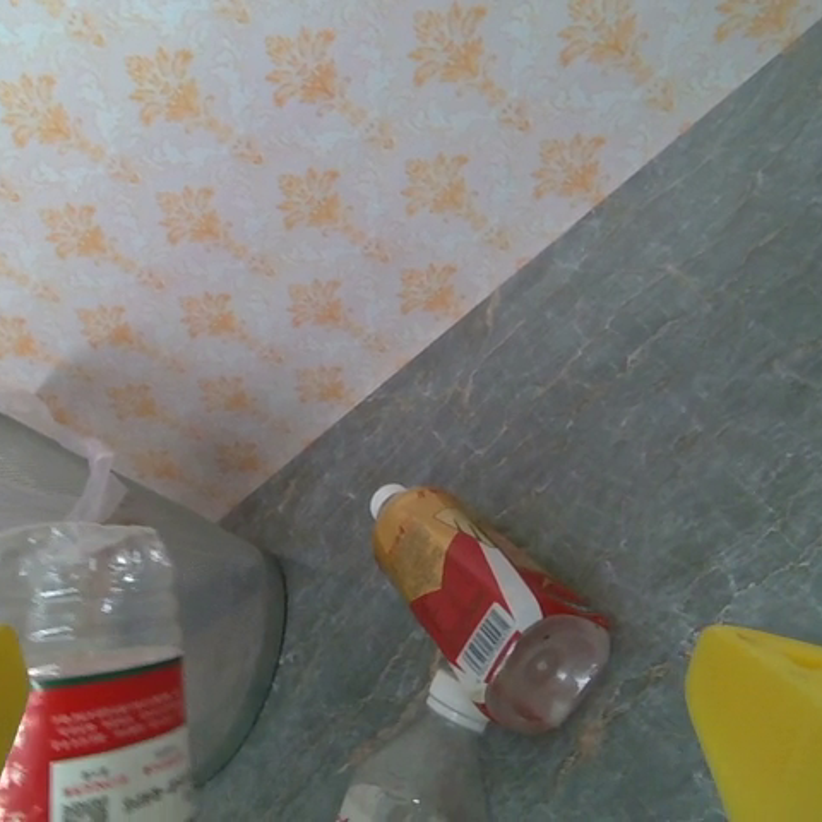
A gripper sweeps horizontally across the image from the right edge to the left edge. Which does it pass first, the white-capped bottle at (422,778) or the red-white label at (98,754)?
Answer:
the white-capped bottle
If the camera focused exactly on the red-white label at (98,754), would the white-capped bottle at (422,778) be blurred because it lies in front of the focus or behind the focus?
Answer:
behind the focus
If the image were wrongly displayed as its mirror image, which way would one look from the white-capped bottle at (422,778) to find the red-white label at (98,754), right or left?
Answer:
right
